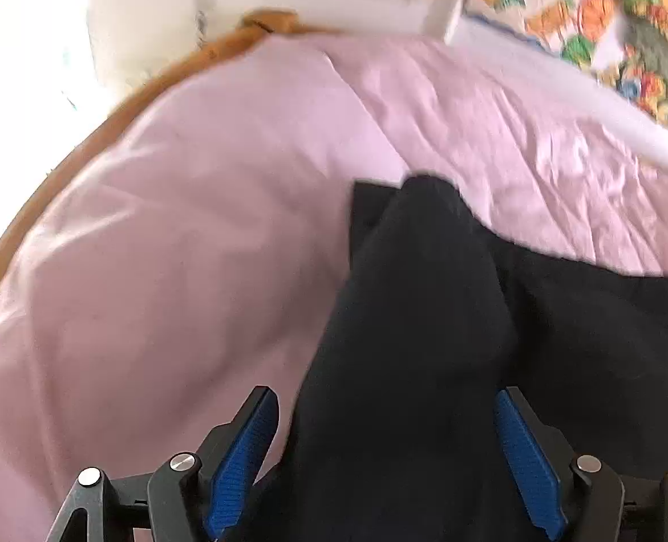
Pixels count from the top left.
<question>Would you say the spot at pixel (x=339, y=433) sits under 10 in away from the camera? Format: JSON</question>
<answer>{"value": true}</answer>
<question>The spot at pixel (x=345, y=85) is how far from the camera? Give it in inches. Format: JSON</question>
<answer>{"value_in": 15.9}</answer>
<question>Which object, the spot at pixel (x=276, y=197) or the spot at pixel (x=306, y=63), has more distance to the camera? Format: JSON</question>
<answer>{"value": "spot at pixel (x=306, y=63)"}</answer>
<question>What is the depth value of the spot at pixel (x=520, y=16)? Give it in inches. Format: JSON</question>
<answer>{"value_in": 17.8}</answer>
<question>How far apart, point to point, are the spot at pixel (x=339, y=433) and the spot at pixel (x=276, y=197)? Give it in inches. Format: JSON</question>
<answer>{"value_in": 7.6}</answer>
